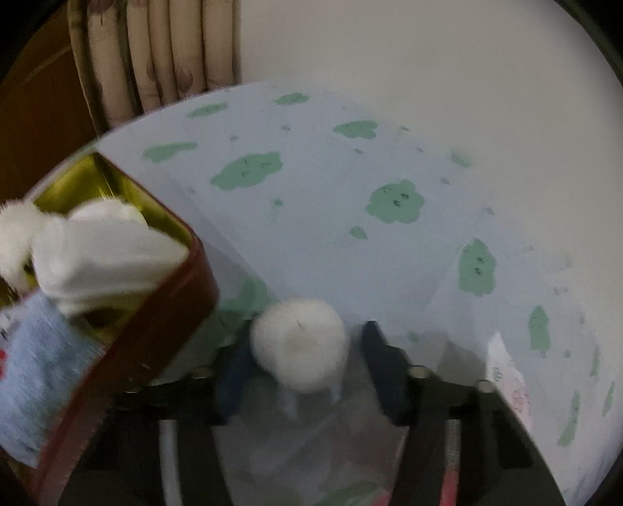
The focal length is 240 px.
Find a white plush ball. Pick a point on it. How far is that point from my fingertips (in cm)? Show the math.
Where the fingertips would meet: at (314, 329), depth ≈ 12.9 cm
White plush ball: at (299, 339), depth ≈ 9.5 cm
Ahead = object depth − fingertip depth = 9.5 − 12.9 = -3.4 cm
Right of the fingertips ≈ -0.6 cm
Down from the fingertips ≈ -0.5 cm
Total distance = √(ahead² + right² + down²) = √((-3.4)² + (-0.6)² + (-0.5)²) = 3.5 cm
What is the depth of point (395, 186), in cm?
21.4
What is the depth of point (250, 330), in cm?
10.4
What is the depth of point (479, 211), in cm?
21.3
